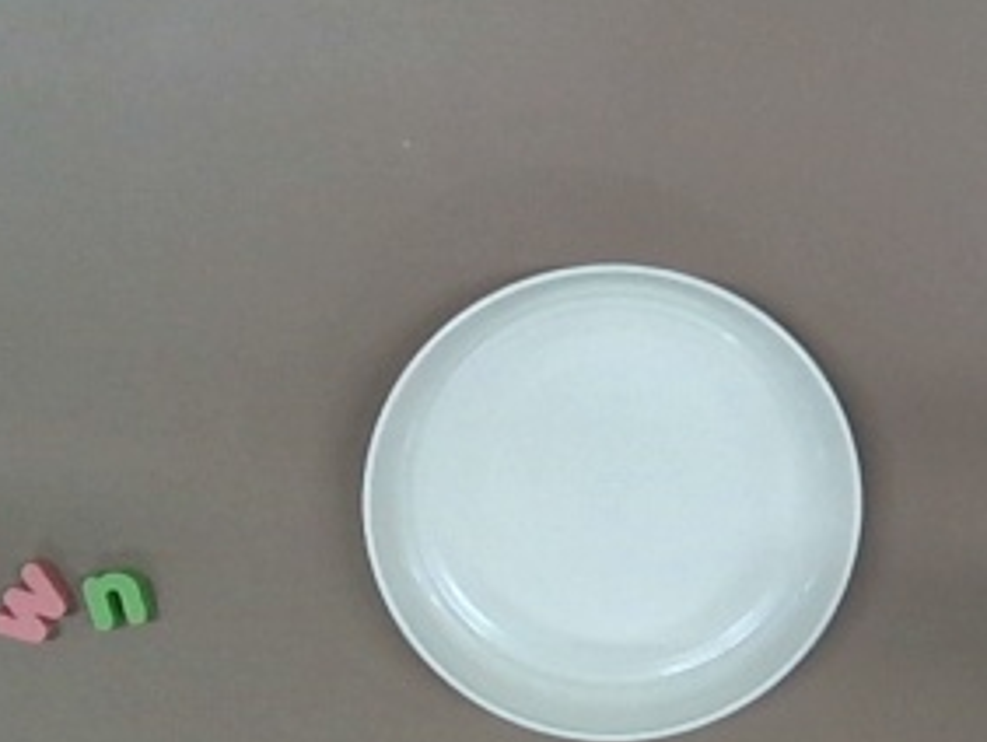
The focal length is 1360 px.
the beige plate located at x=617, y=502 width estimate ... 201mm
